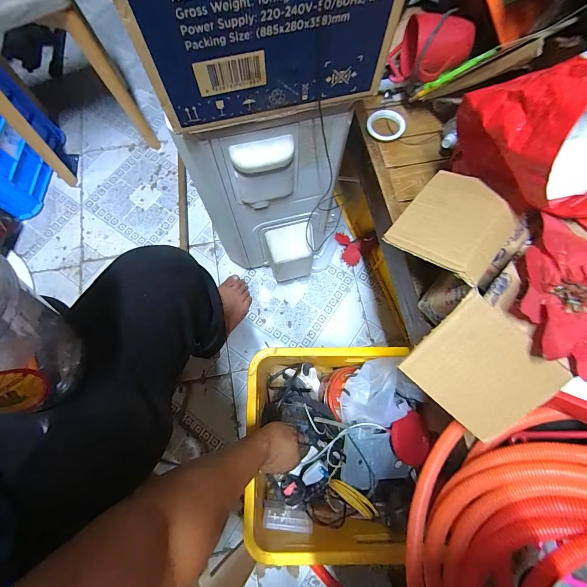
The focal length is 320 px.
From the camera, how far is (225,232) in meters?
0.768

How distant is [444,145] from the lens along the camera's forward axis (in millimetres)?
573

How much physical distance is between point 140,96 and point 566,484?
1491 millimetres

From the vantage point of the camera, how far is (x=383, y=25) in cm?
34.5

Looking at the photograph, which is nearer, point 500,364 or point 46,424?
point 46,424

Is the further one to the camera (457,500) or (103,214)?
(103,214)

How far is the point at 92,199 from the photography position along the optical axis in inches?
39.87

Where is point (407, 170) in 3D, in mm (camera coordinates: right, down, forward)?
(214, -232, 593)

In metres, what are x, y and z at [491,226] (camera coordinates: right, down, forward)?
(0.237, -0.080, 0.378)

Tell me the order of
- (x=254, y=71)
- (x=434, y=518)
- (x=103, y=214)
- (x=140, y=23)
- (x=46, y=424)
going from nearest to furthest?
(x=140, y=23), (x=46, y=424), (x=254, y=71), (x=434, y=518), (x=103, y=214)

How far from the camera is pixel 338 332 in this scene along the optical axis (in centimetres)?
90.2

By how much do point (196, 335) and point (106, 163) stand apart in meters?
0.928

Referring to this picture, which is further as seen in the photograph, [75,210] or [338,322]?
[75,210]

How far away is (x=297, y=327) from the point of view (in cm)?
90.3

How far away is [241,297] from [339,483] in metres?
0.514

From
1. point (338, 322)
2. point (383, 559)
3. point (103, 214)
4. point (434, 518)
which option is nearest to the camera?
point (434, 518)

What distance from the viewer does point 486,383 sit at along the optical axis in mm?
376

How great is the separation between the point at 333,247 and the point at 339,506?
0.670 meters

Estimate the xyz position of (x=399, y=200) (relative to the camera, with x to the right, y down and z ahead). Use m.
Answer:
(0.191, -0.168, 0.571)

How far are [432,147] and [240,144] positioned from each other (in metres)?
0.378

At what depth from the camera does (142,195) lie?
102.4 cm

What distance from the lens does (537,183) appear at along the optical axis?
32.8cm

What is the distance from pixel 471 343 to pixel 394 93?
0.519 m
